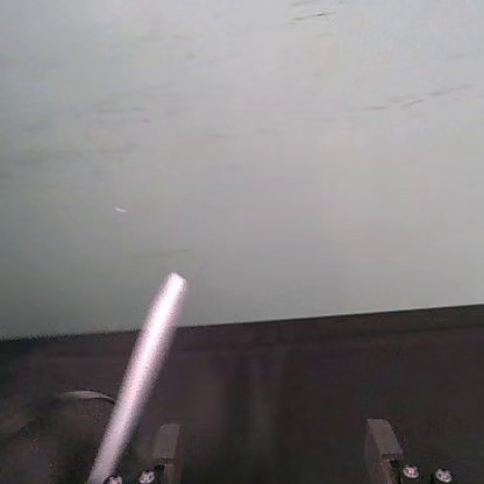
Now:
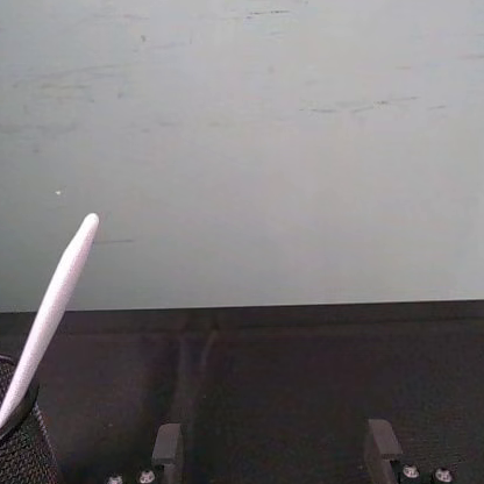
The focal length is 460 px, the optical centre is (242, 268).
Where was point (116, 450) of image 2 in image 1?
[205, 468]
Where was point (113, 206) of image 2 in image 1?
[170, 220]
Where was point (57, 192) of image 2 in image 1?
[119, 210]
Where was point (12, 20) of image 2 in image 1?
[67, 53]
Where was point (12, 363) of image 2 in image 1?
[114, 402]
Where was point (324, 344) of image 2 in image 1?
[393, 355]
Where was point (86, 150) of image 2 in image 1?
[143, 168]
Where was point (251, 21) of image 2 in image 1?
[295, 28]
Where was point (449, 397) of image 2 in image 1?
out of view
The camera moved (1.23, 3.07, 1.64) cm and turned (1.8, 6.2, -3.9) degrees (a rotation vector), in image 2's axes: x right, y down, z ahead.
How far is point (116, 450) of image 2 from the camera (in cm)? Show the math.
Same point in image 1: (205, 468)
Lens distortion: small
Without the rotation = (205, 468) rotated by (-1.8, -6.2, 3.9) degrees = (139, 484)
Disparity in y = 484 - 450 = 34 px
Pixels from centre = 484 - 268 = 216 px
Depth = (focal length · move down - pixels from centre · move ahead) / disparity = (460 · 3.07 - 216 · 1.64) / 34 = (1412.2 - 354.24) / 34 = 1057.96 / 34 = 31.1 cm
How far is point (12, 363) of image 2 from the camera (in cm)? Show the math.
Same point in image 1: (114, 402)
Lens distortion: small
Without the rotation = (114, 402) rotated by (-1.8, -6.2, 3.9) degrees = (47, 412)
Disparity in y = 412 - 363 = 49 px
Pixels from centre = 412 - 268 = 144 px
Depth = (focal length · move down - pixels from centre · move ahead) / disparity = (460 · 3.07 - 144 · 1.64) / 49 = (1412.2 - 236.16) / 49 = 1176.04 / 49 = 24.0 cm
